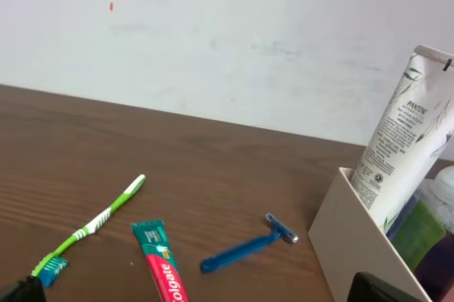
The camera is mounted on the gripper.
- Moving the tube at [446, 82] which way, right or left, would make it less off-centre in the picture?
- left
- Scanning this image left to right, as in English, would you reach the tube after or before the centre?
- after
